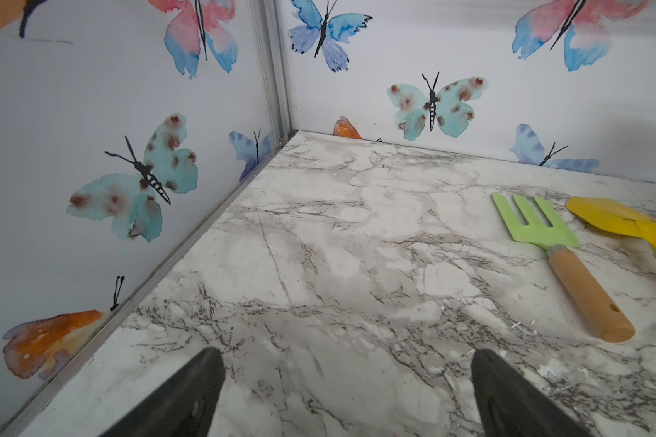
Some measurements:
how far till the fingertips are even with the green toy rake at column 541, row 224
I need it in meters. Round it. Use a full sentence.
In the gripper's forward direction, the gap from the tips to the green toy rake at column 541, row 224 measures 0.20 meters.
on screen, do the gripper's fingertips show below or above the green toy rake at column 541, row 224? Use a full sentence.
In the shot, the gripper's fingertips are below the green toy rake at column 541, row 224.
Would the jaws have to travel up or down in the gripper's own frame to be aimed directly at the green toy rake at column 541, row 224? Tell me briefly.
Move the gripper down.
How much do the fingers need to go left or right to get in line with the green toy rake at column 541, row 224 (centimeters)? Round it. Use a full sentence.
Laterally, the green toy rake at column 541, row 224 lies away from the gripper tips by 23 centimeters right.
